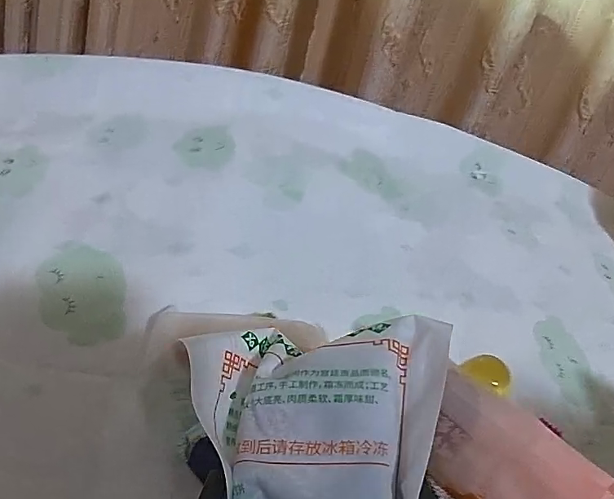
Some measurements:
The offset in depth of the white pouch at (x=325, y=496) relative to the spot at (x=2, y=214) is -16 centimetres.
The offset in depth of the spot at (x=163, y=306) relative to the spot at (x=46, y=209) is -4 centimetres.
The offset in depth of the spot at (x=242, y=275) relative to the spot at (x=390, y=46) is -49 centimetres.
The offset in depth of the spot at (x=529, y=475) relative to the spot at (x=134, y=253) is -12 centimetres.
